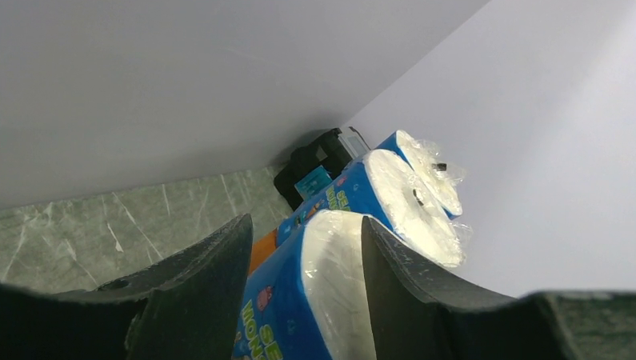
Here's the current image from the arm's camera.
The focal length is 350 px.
Between the spot at x=583, y=26 and the spot at x=402, y=151, the one more in the foreground is the spot at x=402, y=151.
From where the picture was taken, the spot at x=181, y=275 is about 3.2 inches away.
The spot at x=209, y=31 lies at roughly 15.0 inches from the camera.
Looking through the camera, the spot at x=167, y=23 is about 13.3 inches away.
Straight-line distance, the spot at x=209, y=31 to the spot at x=583, y=26: 30.6 inches.
